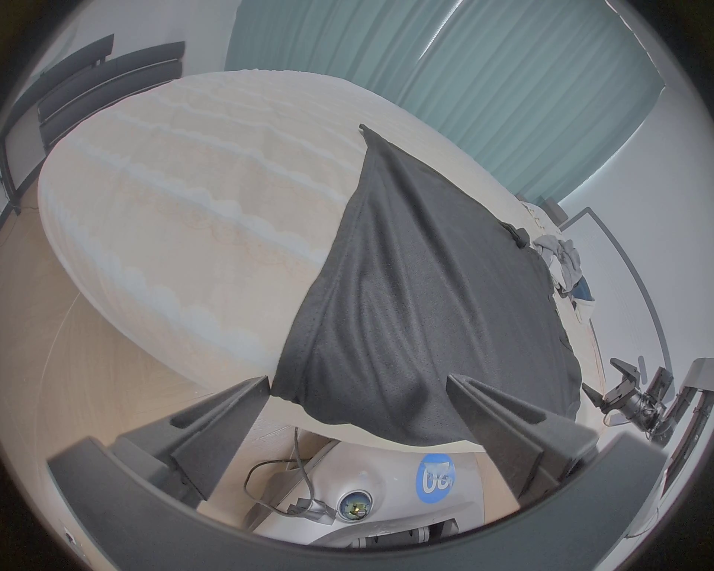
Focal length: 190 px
What is the depth separation between point [315, 364] and point [274, 178], the farther of the two? Answer: Depth-wise, point [274, 178] exceeds point [315, 364] by 5.0 centimeters.
What is the depth separation between point [199, 382] and point [511, 339], the farther of the two? Answer: Depth-wise, point [511, 339] exceeds point [199, 382] by 10.9 centimeters.
What is the depth separation between point [411, 121] and point [473, 140], the farther of the two? Answer: Depth-wise, point [473, 140] exceeds point [411, 121] by 47.0 centimeters.
